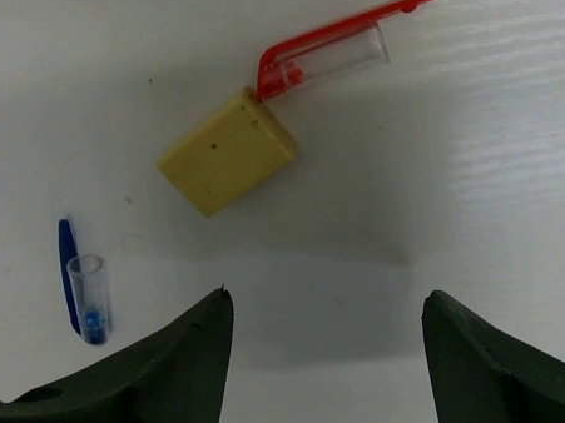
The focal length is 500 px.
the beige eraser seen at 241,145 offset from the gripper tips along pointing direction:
2.1 cm
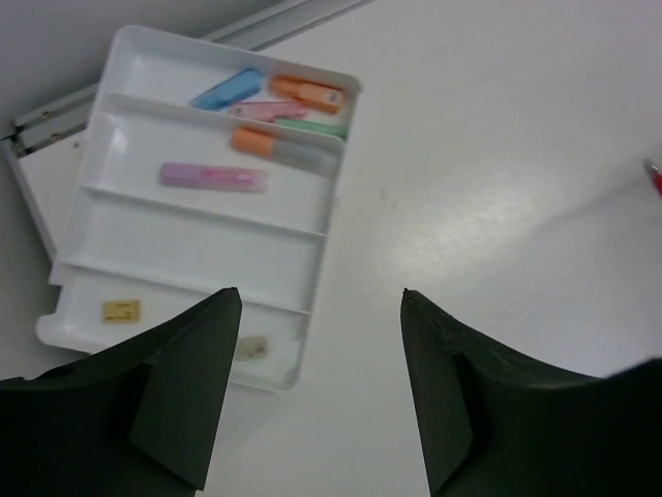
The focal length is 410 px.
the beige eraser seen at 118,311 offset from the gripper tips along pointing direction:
14.3 cm
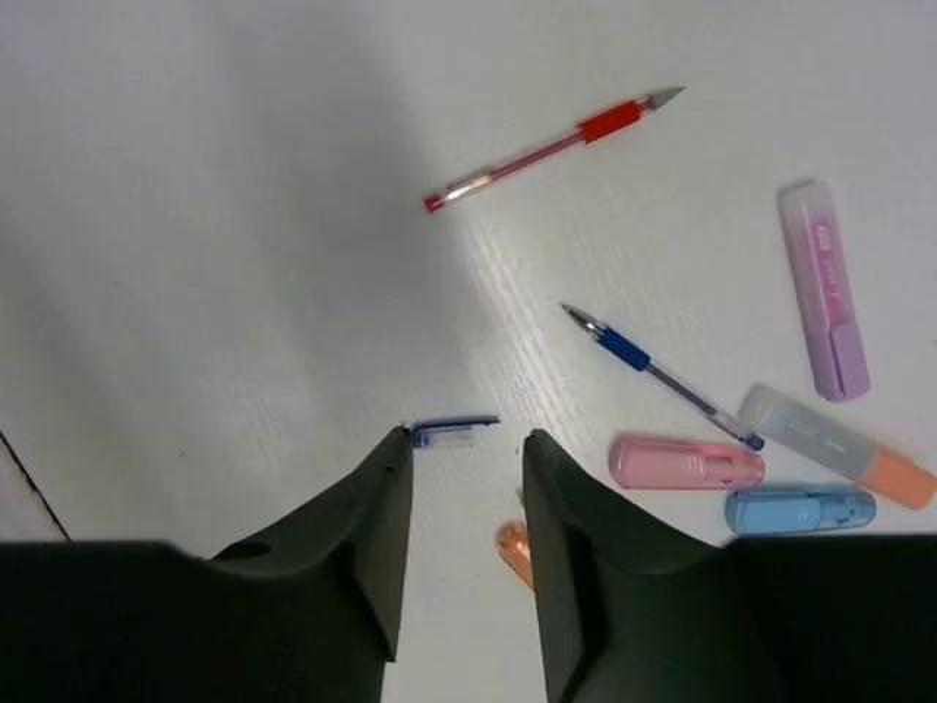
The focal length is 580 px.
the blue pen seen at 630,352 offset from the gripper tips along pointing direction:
11.8 cm
